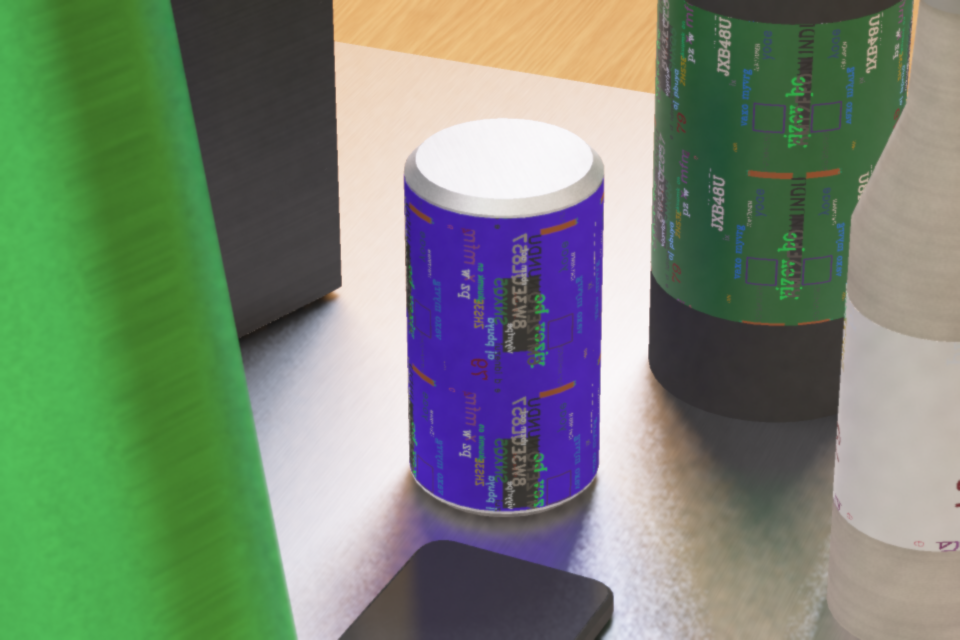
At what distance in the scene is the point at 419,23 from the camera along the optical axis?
300.2cm

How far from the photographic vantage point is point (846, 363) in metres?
0.916

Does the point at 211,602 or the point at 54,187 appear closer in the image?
the point at 54,187

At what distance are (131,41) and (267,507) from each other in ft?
0.272

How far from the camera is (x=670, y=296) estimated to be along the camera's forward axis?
1062mm

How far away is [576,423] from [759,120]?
0.392ft

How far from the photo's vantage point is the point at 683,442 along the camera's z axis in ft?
3.451

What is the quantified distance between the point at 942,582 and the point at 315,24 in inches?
12.54

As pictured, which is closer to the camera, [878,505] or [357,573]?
[878,505]

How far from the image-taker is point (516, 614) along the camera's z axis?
94.8 centimetres

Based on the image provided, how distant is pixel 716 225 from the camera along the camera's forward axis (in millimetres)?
1031

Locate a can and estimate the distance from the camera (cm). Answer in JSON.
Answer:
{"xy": [504, 315], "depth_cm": 96.7}

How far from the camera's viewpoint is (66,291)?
43.4 centimetres

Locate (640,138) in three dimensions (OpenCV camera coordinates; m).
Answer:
(0.068, -0.077, 1.260)

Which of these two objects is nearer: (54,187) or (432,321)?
(54,187)

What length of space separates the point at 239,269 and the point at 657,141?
165 mm

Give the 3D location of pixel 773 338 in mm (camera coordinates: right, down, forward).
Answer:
(103, 7, 1046)

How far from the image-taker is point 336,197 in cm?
112.4
